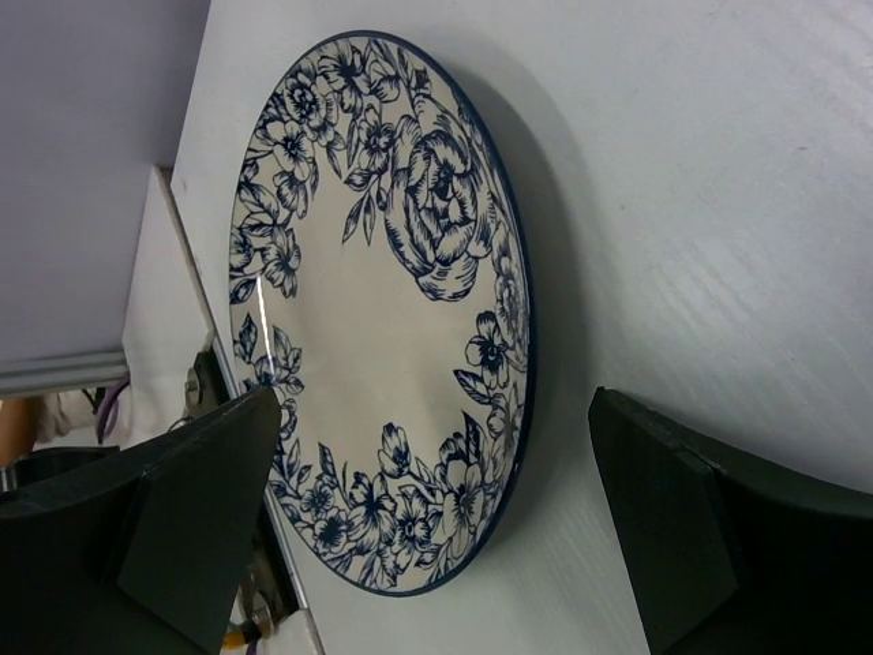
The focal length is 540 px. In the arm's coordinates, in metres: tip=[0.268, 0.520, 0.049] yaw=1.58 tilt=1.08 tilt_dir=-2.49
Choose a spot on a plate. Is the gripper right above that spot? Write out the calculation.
Plate: pixel (368, 299)
Spot straight below the gripper: (493, 388)
Error right in the image ≈ -0.074 m
Error up in the image ≈ 0.027 m
Image right, in the arm's axes = (cos(yaw), sin(yaw)) = (cos(1.58), sin(1.58)) = (-0.009, 1.000)
Image up, in the arm's axes = (-sin(yaw), cos(yaw)) = (-1.000, -0.009)
Move = error right × image right + error up × image up = -0.074 × (-0.009, 1.000) + 0.027 × (-1.000, -0.009) = (-0.026, -0.074) m
Target = tip + move = (0.268, 0.520) + (-0.026, -0.074) = (0.242, 0.446) m
Distance to move = √((-0.026)² + (-0.074)²) = 0.078 m
Lined up (within 0.02 m)? 0.078 ≥ 0.02, so no
